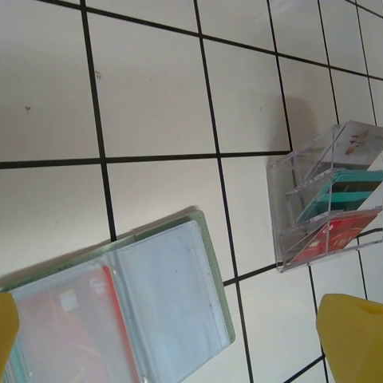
Prompt: Which way and how far, horizontally and vertically, to line the fingers up with the red card at (81, 320)? Use inches. Round it. Positive means right and down.
Response: (-2, 3)

Prompt: How much approach distance remains between the fingertips and the red card at (81, 320)? Use inches. Round it.
Response: 2

